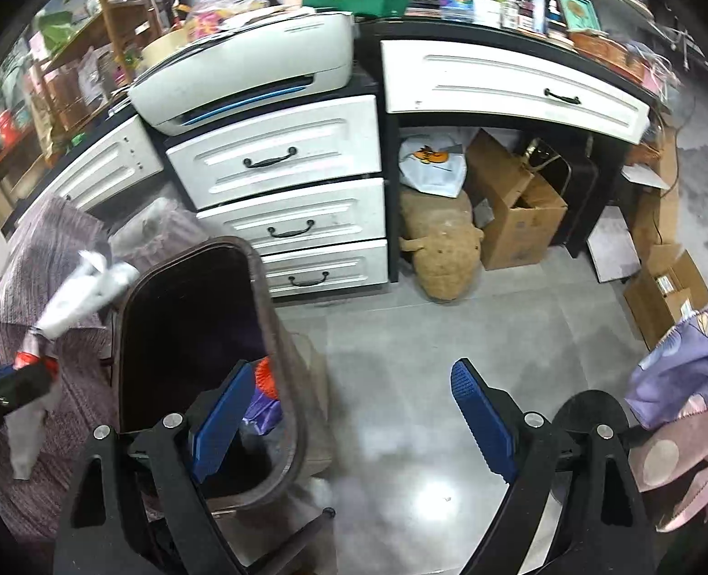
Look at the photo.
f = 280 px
**The grey tiled floor seen at (399, 341) — depth in inches? Roughly is fine.**
31 in

**Tell me whether the point at (209, 410) is closer to the camera than the white printer seen at (244, 81).**
yes

**what is distance between the grey tiled floor seen at (399, 341) and the point at (564, 195)
Report lengths in inches. Roughly is fine.**
29 in

**Kindly provide the distance between the white printer seen at (244, 81) and the point at (130, 403). Report lengths in inches. Roughly is fine.**
19 in

**How far back from the lens is the point at (564, 195) in inches? Roughly is fine.**
27 in

